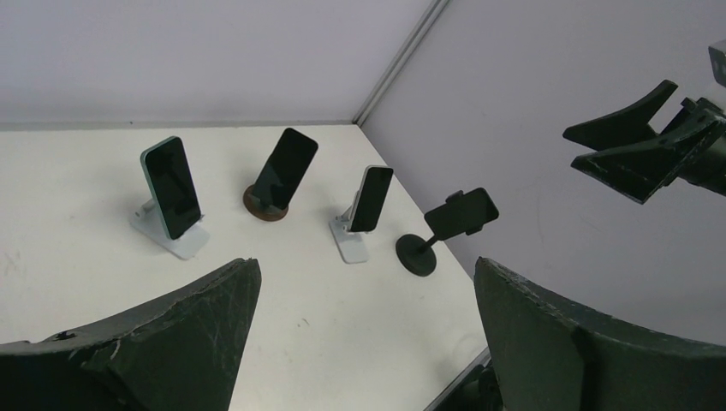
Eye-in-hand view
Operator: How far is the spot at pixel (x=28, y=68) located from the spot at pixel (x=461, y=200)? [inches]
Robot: 28.9 inches.
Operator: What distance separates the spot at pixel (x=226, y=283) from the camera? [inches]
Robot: 4.1 inches.
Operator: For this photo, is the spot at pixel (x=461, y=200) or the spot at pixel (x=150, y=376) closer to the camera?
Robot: The spot at pixel (x=150, y=376).
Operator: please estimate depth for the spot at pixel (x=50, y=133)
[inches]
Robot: 23.7 inches.
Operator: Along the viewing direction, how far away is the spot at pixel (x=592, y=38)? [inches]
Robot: 28.8 inches.
